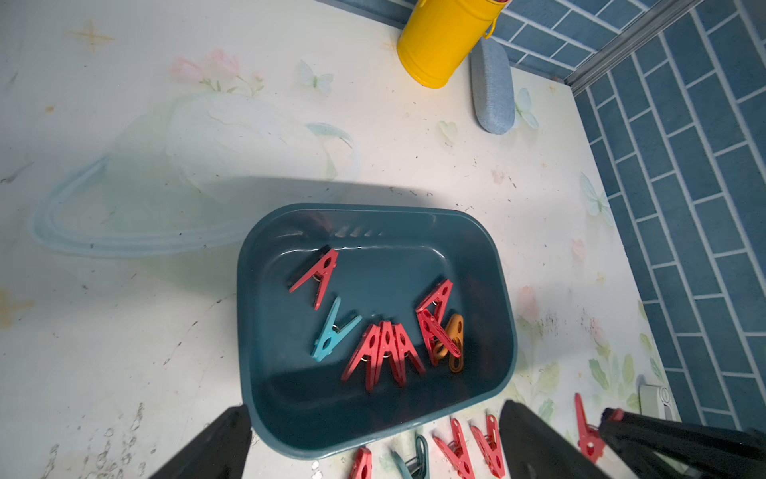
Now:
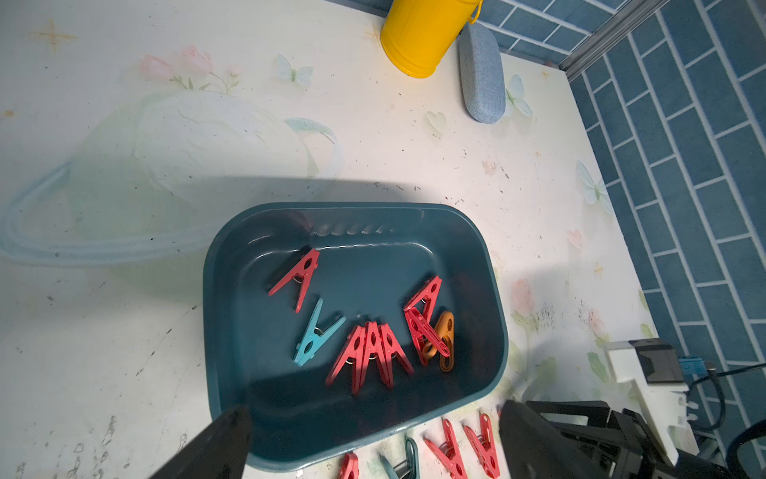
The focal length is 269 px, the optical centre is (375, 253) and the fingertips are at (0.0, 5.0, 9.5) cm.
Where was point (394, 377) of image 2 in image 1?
[406, 375]
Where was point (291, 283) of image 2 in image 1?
[311, 281]
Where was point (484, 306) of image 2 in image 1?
[493, 311]
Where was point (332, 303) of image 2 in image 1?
[349, 302]
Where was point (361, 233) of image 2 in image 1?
[377, 235]
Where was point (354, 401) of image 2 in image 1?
[368, 397]
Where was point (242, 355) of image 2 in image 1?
[264, 349]
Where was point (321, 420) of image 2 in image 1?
[338, 414]
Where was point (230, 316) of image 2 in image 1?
[254, 311]
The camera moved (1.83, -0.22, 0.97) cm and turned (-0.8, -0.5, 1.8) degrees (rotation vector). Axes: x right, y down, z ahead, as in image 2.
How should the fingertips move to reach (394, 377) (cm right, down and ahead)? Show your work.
Same point in image 1: (406, 375)
Lens distortion: small
Without the rotation = (406, 375) rotated by (0.8, 0.5, -1.8) degrees = (412, 370)
Disparity in x = 412 - 394 = 18 px
Pixels from centre = 412 - 375 = 37 px
Depth = (focal length * move right - pixels from centre * move ahead) / disparity = (269 * 1.83 - 37 * 0.97) / 18 = (492.27 - 35.89) / 18 = 456.38 / 18 = 25.4 cm
Right of the camera ~ 1.8 cm
Down from the camera ~ 10.9 cm
Offset = (right, down, depth) - fingertips = (1.8, 10.9, 25.4) - (0.0, 5.0, 9.5) = (1.8, 5.9, 15.9) cm
Is that point where the fingertips would close? no
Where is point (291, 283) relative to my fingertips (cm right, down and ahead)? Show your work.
Same point in image 1: (311, 281)
Lens distortion: small
Without the rotation = (311, 281) rotated by (0.8, 0.5, -1.8) degrees = (314, 279)
Disparity in x = 314 - 291 = 23 px
Pixels from centre = 314 - 375 = -61 px
Depth = (focal length * move right - pixels from centre * move ahead) / disparity = (269 * 1.83 - (-61) * 0.97) / 23 = (492.27 - (-59.17)) / 23 = 551.44 / 23 = 24.0 cm
Right of the camera = (x - centre x) * depth / focal length = (291 - 375) * 24.0 / 269 = -7.5 cm
Down from the camera = (y - centre y) * depth / focal length = (283 - 253) * 24.0 / 269 = 2.7 cm
Offset = (right, down, depth) - fingertips = (-7.5, 2.7, 24.0) - (0.0, 5.0, 9.5) = (-7.5, -2.3, 14.5) cm
Is that point where the fingertips would close? no
